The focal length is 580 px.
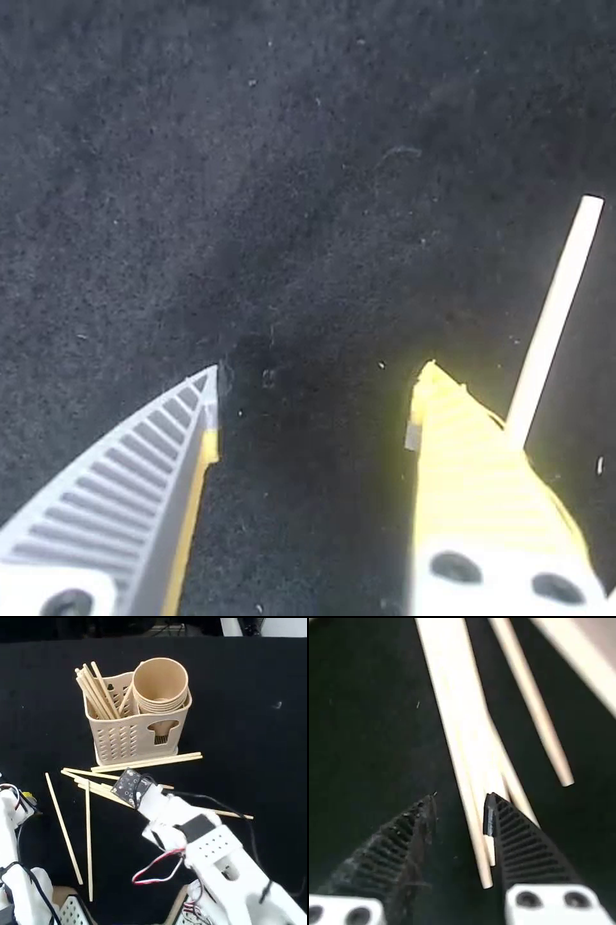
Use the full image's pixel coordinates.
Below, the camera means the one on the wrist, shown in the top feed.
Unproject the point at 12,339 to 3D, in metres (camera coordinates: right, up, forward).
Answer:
(-0.069, -0.007, 0.134)

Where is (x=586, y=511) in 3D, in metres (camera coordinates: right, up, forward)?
(0.073, -0.053, 0.157)

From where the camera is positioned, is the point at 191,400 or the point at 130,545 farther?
the point at 191,400

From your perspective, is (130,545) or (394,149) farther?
(394,149)

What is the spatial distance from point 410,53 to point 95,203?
0.261ft

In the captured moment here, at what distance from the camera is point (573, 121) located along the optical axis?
14.1 cm

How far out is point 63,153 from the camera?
0.129 meters

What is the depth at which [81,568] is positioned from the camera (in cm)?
6.8

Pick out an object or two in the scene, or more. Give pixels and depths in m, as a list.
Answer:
- single stick (554, 308): 0.147 m

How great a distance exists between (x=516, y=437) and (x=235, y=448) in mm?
71

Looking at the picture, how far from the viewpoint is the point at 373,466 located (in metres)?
0.148

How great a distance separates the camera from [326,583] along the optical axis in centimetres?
15.2

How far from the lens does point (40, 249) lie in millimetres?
132

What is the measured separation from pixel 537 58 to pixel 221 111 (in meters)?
0.075

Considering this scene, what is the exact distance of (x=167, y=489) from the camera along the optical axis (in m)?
0.087

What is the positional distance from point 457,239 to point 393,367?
1.36 inches

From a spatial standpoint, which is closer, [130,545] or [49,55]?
[130,545]

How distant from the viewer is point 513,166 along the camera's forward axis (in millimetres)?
140
